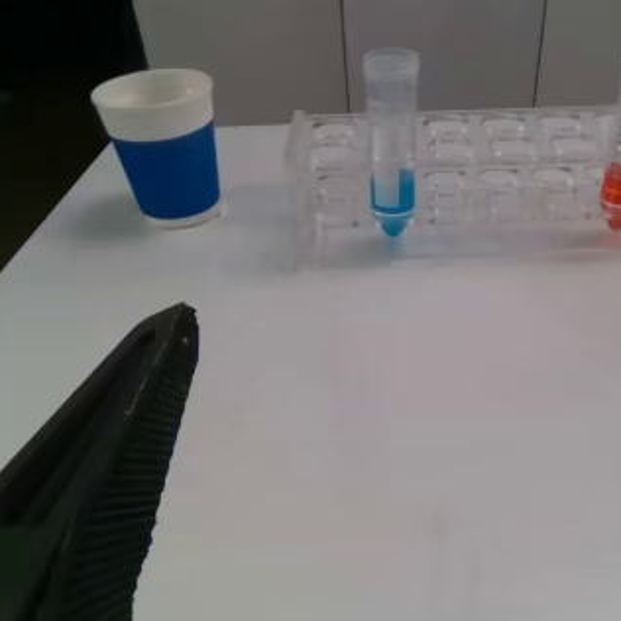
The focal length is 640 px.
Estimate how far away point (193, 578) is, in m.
0.25
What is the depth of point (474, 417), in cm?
31.0
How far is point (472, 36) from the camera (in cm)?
127.9
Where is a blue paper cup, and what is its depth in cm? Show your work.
Position in the image: (152, 140)
Edges: (150, 72), (161, 226)
Size in the image = sqrt((161 - 150)**2 + (226 - 72)**2) = 154 px
Real size ~ 10.8 cm
Depth = focal length * real size / size in the image = 640 * 10.8 / 154 = 44.9 cm
